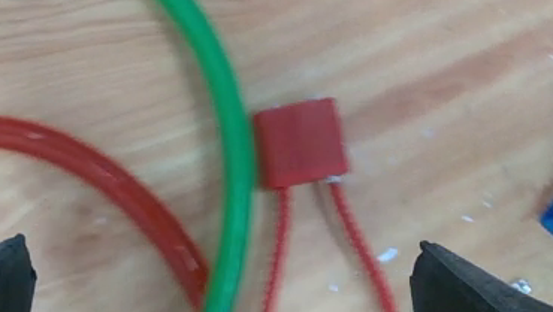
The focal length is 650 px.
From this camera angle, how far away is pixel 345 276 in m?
0.27

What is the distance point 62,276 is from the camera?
0.24 metres

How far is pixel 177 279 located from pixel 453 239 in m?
0.12

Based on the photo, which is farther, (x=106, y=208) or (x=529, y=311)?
(x=106, y=208)

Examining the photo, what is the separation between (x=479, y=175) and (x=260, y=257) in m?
0.10

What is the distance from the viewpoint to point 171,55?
262 mm

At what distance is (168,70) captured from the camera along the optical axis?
0.26 m

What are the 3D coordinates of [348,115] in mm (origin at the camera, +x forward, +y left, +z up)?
(273, -29, 16)

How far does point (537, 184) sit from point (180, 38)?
0.16m

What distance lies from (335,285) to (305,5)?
11.7cm

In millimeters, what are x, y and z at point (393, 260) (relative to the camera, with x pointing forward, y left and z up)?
(270, -48, -43)

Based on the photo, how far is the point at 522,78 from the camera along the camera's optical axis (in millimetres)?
290

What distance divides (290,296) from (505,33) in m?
0.15

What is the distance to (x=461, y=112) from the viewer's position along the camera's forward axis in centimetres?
28.3

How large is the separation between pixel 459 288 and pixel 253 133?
143 millimetres

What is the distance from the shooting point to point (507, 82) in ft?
0.95

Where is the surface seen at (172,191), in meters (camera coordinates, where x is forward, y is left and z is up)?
(0.256, 0.042, -0.014)

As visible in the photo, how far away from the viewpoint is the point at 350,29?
0.28 meters

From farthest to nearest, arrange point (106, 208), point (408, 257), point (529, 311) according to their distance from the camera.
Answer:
point (408, 257), point (106, 208), point (529, 311)

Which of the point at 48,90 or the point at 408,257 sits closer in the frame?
the point at 48,90

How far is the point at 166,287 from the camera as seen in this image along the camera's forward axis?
25.1cm

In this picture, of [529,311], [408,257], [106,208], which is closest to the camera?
[529,311]

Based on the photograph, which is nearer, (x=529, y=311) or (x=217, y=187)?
(x=529, y=311)
